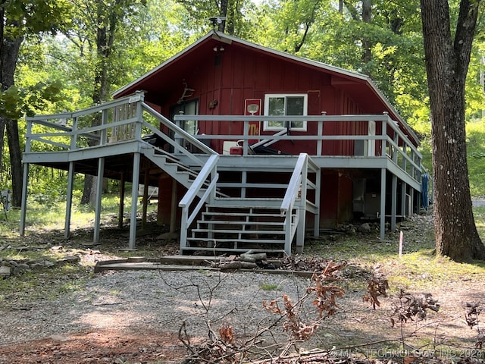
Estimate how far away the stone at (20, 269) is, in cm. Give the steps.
Opposite edges: (12, 270), (29, 267)
Physical size ≈ 28.1 cm
Apparent size = √((29 - 12)² + (270 - 267)²) = 17 px
Focal length ≈ 480 px
Distance = focal length · physical size / apparent size = 480 · 28.1 / 17 = 793.4 cm
